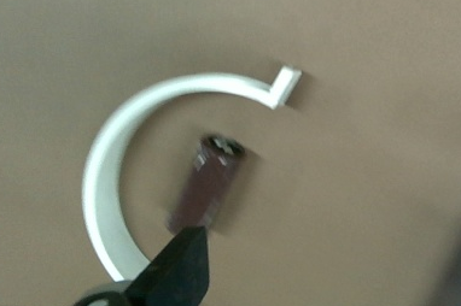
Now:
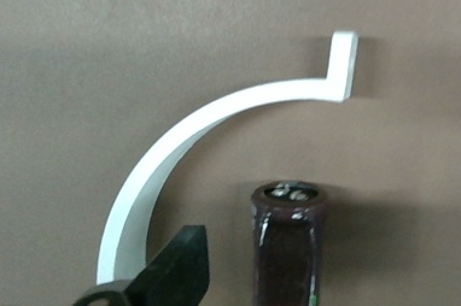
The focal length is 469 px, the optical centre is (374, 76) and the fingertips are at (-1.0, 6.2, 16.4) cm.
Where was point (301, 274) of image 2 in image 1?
[212, 195]
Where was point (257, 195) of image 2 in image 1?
[204, 140]
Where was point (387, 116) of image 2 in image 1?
[301, 125]
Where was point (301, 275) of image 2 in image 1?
[212, 195]
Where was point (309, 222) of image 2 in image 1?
[227, 168]
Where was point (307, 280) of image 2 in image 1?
[214, 199]
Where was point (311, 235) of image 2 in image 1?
[226, 175]
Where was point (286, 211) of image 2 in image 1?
[218, 158]
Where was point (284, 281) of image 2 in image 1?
[202, 194]
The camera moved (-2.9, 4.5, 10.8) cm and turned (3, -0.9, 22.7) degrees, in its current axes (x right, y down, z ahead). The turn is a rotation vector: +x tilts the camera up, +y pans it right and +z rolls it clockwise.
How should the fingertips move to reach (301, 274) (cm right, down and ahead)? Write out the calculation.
Match in image 1: (212, 195)
Lens distortion: small
Corrected for the turn = (212, 195) rotated by (-3, 0.9, -22.7) degrees = (281, 273)
Parallax in x = 281 − 301 = -20 px
Pixels from centre = 281 − 374 = -93 px
Depth = (focal length × move right − pixels from centre × move ahead) / parallax = (469 × (-2.9) − (-93) × 10.8) / (-20) = (-1360.1 − (-1004.4)) / (-20) = -355.7 / (-20) = 17.8 cm
Right of the camera = (x − centre x) × depth / focal length = (301 − 374) × 17.8 / 469 = -2.8 cm
Down from the camera = (y − centre y) × depth / focal length = (274 − 76) × 17.8 / 469 = 7.5 cm
From the fingertips = (right, down, depth) − fingertips = (-2.8, 7.5, 17.8) − (-1.0, 6.2, 16.4) = (-1.8, 1.3, 1.4) cm
Would the fingertips close on that exact spot? maybe
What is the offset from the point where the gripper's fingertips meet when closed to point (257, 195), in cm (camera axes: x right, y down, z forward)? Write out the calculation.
Match in image 1: (204, 140)
Lens distortion: small
Corrected for the turn = (204, 140) rotated by (-3, 0.9, -22.7) degrees = (253, 224)
Parallax in y = 224 − 195 = 29 px
Pixels from centre = 224 − 76 = 148 px
Depth = (focal length × move down − pixels from centre × move ahead) / parallax = (469 × 4.5 − 148 × 10.8) / 29 = (2110.5 − 1598.4) / 29 = 512.1 / 29 = 17.7 cm
Right of the camera = (x − centre x) × depth / focal length = (257 − 374) × 17.7 / 469 = -4.4 cm
Down from the camera = (y − centre y) × depth / focal length = (195 − 76) × 17.7 / 469 = 4.5 cm
From the fingertips = (right, down, depth) − fingertips = (-4.4, 4.5, 17.7) − (-1.0, 6.2, 16.4) = (-3.4, -1.7, 1.3) cm
Would the fingertips close on that exact spot? maybe
